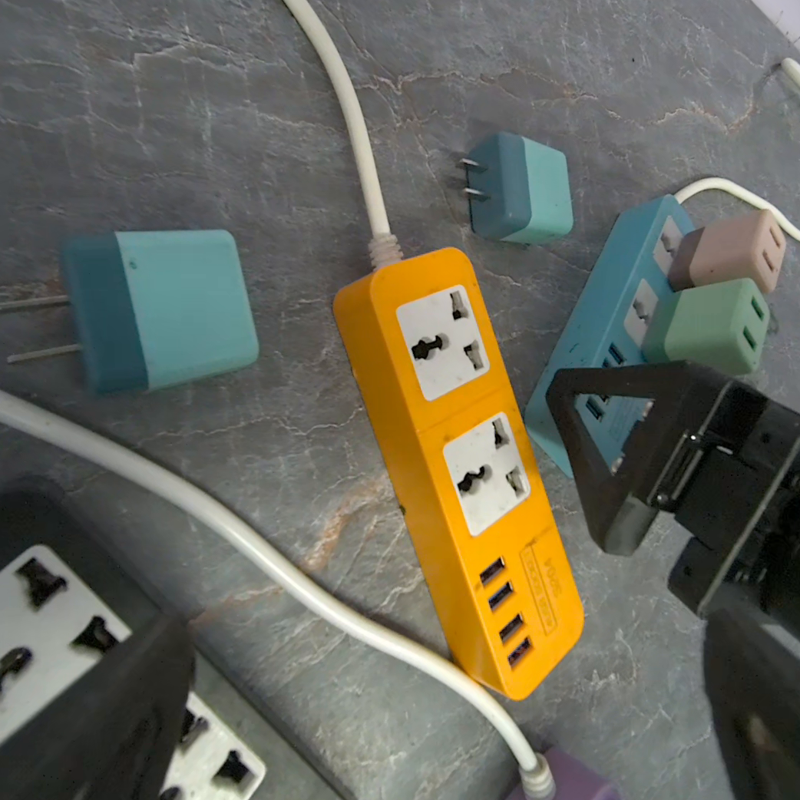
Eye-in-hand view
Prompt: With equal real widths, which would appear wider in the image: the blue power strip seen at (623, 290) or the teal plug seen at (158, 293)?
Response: the teal plug

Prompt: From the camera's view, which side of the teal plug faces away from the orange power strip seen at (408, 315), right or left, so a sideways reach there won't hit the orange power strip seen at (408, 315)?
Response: left

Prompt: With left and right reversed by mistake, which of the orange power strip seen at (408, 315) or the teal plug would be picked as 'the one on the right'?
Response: the teal plug

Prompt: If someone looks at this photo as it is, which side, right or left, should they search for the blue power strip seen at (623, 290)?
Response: right

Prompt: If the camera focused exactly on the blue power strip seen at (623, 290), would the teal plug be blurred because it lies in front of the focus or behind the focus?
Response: in front of the focus

